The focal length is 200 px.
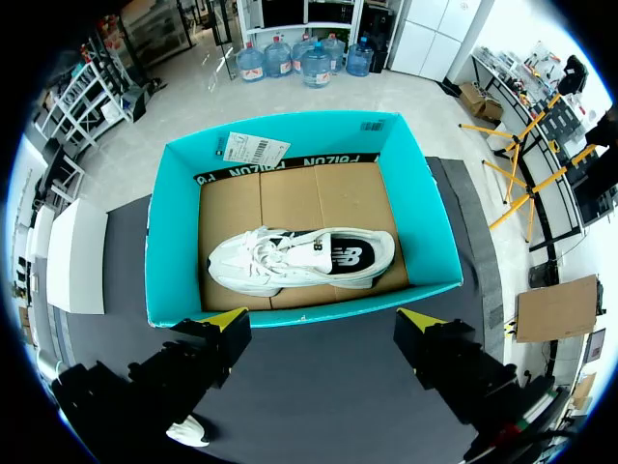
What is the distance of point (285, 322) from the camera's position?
184 mm

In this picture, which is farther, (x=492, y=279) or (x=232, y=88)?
(x=232, y=88)

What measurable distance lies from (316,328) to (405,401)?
25.4 cm

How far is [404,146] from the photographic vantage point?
294 millimetres

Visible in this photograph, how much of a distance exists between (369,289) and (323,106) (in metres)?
1.696

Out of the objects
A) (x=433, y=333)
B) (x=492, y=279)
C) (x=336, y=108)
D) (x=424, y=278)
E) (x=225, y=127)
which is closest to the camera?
(x=433, y=333)

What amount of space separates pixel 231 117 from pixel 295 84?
0.730m

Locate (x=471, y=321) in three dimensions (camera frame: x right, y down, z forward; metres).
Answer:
(0.335, 0.188, 0.340)

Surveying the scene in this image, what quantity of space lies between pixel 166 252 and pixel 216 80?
2.567 metres

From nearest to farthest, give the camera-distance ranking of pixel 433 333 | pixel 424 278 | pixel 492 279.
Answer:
pixel 433 333 → pixel 424 278 → pixel 492 279

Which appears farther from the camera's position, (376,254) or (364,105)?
(364,105)

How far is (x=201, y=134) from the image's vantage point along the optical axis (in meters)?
0.249

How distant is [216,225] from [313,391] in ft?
1.188

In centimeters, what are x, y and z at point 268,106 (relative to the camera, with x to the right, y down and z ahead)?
(-48.2, -115.8, 147.8)

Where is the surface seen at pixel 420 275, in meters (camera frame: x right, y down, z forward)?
(0.161, 0.062, 0.307)

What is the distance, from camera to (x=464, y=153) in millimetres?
1479

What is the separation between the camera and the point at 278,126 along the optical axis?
10.95 inches

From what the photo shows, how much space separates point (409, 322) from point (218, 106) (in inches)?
86.01

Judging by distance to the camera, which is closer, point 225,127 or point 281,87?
point 225,127

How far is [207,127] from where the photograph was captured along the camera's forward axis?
54.97 inches

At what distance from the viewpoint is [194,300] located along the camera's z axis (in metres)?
0.295

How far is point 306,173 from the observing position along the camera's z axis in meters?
0.400

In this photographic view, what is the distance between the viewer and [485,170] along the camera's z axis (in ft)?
4.719
